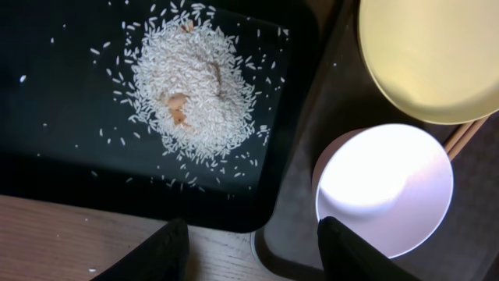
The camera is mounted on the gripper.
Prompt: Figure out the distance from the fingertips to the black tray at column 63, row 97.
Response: 20.8 centimetres.

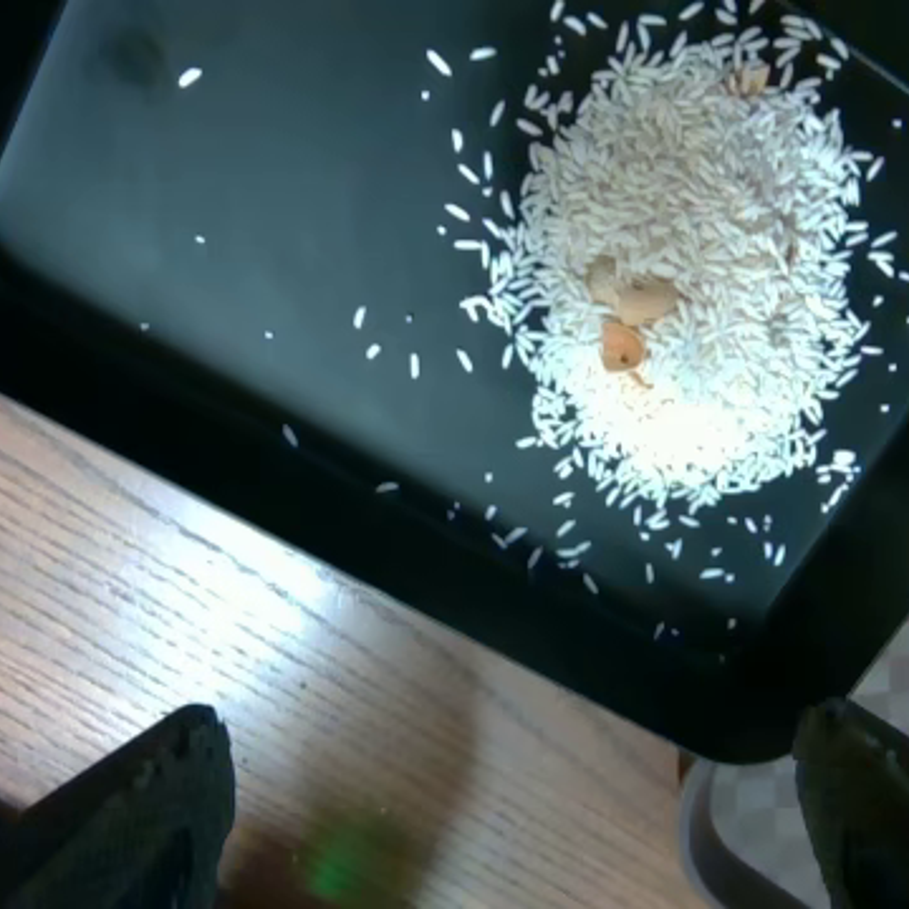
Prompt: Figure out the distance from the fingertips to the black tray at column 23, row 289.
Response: 19.4 centimetres.

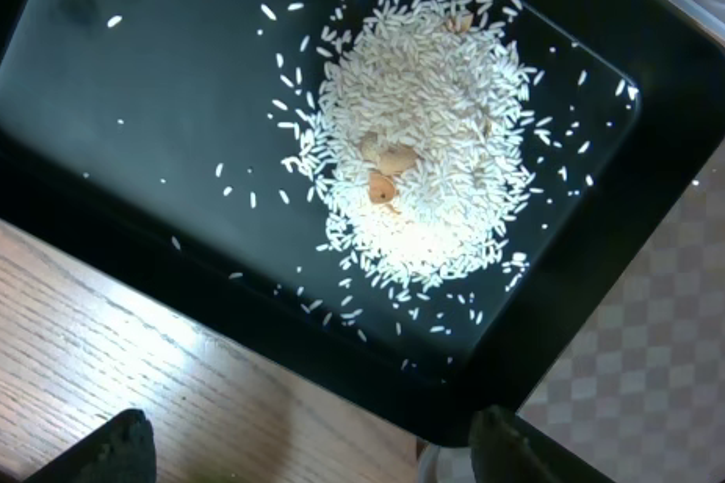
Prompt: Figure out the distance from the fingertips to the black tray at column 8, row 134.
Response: 19.6 centimetres.

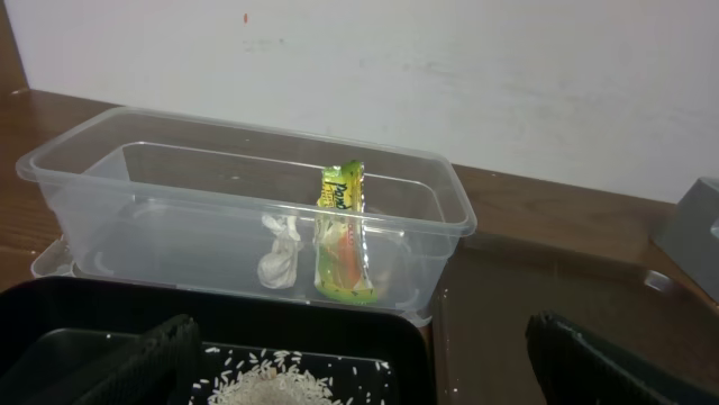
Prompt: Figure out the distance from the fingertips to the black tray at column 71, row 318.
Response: 26.0 centimetres.

